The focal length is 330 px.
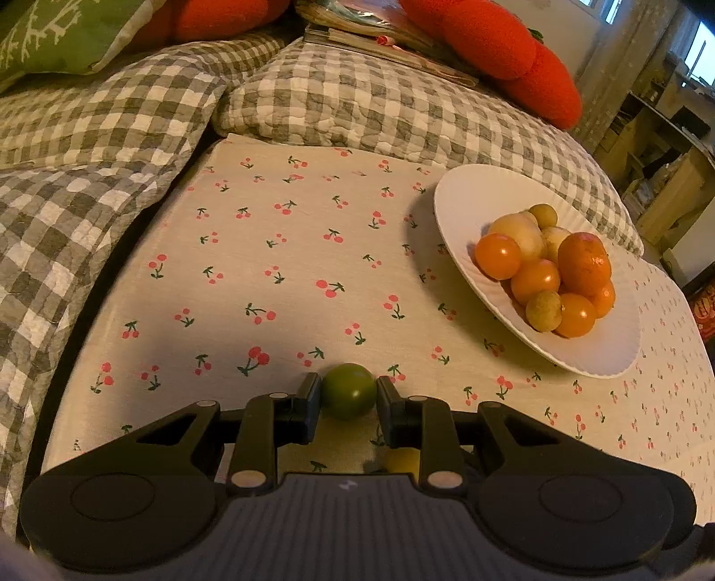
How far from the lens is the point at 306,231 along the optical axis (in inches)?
9.03

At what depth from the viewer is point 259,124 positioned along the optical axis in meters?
0.267

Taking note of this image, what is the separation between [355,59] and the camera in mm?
303

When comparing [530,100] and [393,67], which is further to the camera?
[530,100]

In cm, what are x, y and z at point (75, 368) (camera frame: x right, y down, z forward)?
(-15.2, 3.5, 13.8)

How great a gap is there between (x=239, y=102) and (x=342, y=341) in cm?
24.1

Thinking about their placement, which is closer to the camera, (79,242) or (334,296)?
(79,242)

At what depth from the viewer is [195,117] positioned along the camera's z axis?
8.24 inches

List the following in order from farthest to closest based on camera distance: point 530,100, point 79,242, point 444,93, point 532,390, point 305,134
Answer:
1. point 530,100
2. point 444,93
3. point 305,134
4. point 532,390
5. point 79,242

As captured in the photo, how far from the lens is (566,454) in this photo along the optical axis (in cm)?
6.0

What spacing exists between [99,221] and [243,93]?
0.194 metres

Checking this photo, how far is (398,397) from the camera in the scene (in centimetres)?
11.6

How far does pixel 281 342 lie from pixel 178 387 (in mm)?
61

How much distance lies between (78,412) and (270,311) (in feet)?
0.416

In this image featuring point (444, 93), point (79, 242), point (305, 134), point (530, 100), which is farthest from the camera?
point (530, 100)

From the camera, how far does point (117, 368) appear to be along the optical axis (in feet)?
0.480

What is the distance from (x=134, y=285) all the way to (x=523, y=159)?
0.384m

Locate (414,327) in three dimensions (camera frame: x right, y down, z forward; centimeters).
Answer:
(4.2, 1.3, 20.3)

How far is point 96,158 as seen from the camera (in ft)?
0.614

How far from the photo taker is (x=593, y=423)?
189 mm

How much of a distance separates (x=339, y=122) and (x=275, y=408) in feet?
0.882

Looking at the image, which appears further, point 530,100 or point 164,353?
point 530,100

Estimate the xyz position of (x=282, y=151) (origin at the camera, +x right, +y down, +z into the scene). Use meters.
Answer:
(-0.058, -0.138, 0.272)
